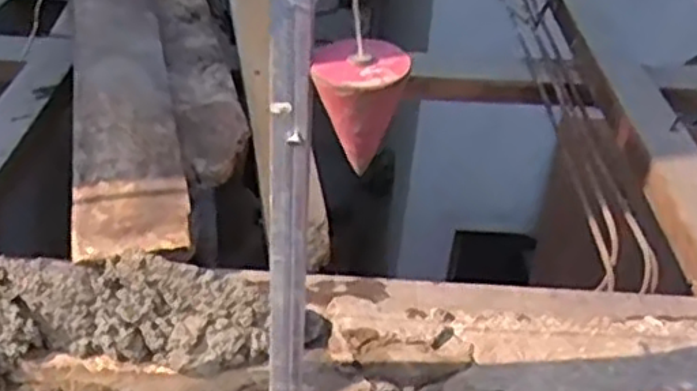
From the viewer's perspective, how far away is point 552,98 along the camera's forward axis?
1.009m

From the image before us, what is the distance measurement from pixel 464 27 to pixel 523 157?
368 millimetres

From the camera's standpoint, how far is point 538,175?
2034 mm

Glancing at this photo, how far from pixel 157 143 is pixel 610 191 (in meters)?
0.486

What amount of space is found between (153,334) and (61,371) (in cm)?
6.9

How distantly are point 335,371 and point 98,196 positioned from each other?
0.881ft

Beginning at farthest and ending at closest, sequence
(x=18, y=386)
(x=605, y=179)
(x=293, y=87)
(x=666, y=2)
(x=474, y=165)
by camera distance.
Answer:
(x=474, y=165), (x=666, y=2), (x=605, y=179), (x=18, y=386), (x=293, y=87)

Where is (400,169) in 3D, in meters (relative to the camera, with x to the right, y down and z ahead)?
(0.151, -0.075, 2.326)

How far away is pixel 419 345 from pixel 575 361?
0.113 metres

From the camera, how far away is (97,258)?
0.617 meters

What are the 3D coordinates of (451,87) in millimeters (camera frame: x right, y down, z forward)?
(128, -134, 1003)

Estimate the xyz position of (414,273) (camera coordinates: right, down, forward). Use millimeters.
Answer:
(209, 245, 2550)

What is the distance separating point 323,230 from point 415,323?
0.223m

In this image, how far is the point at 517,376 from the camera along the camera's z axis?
563mm

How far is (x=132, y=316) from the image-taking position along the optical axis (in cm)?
53.9

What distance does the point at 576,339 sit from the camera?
1.943 feet

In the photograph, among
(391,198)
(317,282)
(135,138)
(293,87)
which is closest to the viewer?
(293,87)

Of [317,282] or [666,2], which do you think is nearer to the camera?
[317,282]

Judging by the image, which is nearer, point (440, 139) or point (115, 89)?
point (115, 89)

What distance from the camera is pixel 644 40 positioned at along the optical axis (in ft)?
4.681

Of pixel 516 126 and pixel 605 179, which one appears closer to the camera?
pixel 605 179

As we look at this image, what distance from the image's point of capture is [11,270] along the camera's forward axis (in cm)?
54.1

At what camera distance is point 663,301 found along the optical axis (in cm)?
67.0
